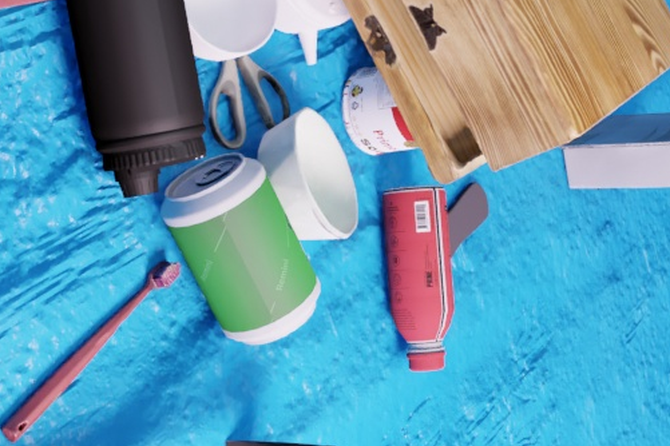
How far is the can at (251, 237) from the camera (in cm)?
98.5
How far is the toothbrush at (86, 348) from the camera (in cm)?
90.3
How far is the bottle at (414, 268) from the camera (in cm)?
119.2
